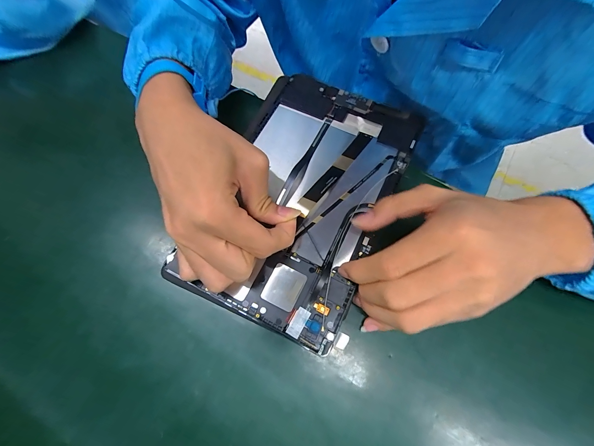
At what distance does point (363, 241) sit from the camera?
22.9cm

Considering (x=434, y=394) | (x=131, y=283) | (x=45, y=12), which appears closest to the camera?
(x=434, y=394)

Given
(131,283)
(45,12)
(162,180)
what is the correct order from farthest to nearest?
(45,12)
(131,283)
(162,180)

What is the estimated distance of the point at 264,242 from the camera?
0.190 metres

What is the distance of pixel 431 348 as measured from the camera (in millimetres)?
220

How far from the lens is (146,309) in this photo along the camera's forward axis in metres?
0.240

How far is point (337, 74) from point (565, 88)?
0.201m

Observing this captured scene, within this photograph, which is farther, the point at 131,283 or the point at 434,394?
the point at 131,283

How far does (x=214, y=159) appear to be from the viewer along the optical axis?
0.598 feet

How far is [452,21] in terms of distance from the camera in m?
0.186

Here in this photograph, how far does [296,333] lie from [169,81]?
213 millimetres

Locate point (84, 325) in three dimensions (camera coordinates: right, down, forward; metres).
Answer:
(-0.185, 0.089, 0.235)

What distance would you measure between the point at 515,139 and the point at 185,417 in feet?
1.193

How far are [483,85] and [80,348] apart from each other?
0.397 m

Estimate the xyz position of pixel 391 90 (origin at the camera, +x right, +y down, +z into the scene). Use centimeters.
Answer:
(9.9, -13.9, 28.5)

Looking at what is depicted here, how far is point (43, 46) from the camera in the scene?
0.340 meters

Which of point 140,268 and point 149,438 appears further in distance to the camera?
point 140,268

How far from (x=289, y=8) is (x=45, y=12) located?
31.1 centimetres

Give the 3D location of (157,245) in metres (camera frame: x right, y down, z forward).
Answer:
(-0.133, 0.022, 0.258)

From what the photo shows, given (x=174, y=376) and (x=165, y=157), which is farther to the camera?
(x=174, y=376)

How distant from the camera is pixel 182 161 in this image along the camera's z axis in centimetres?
18.2

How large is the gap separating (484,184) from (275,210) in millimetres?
412

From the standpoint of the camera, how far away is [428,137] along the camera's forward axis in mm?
284
